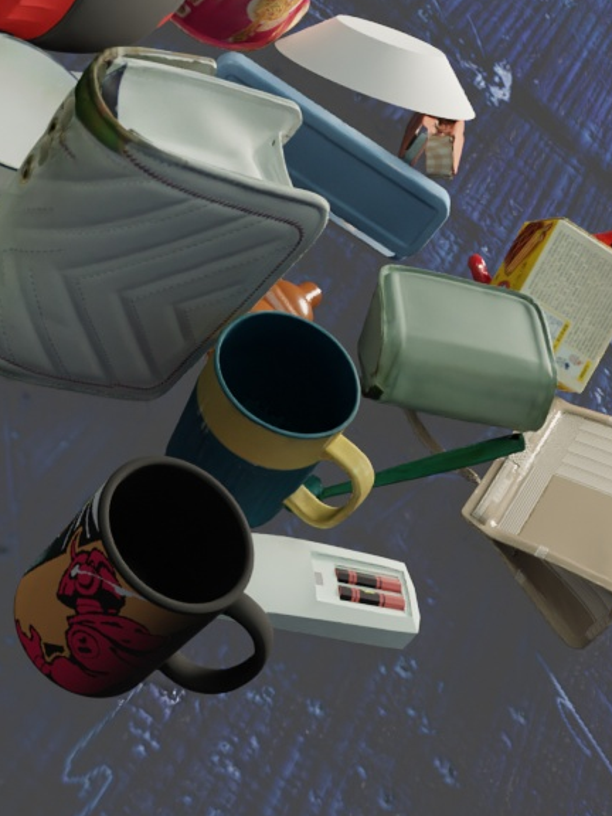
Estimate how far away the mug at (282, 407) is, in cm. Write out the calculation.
Edges: (260, 311), (260, 528)
Actual span ≈ 12.1 cm
Span in the image = 528 - 311 = 217 px
Focal length ≈ 1300 px
Depth = focal length · actual span / span in the image = 1300 · 12.1 / 217 = 72.5 cm
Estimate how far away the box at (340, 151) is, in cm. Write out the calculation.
Edges: (215, 73), (444, 223)
Actual span ≈ 20.6 cm
Span in the image = √((444 - 215)² + (223 - 73)²) = 274 px
Depth = focal length · actual span / span in the image = 1300 · 20.6 / 274 = 97.7 cm
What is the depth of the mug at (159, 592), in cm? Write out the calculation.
Edges: (14, 619), (269, 621)
Actual span ≈ 12.5 cm
Span in the image = √((269 - 14)² + (621 - 619)²) = 255 px
Depth = focal length · actual span / span in the image = 1300 · 12.5 / 255 = 63.7 cm
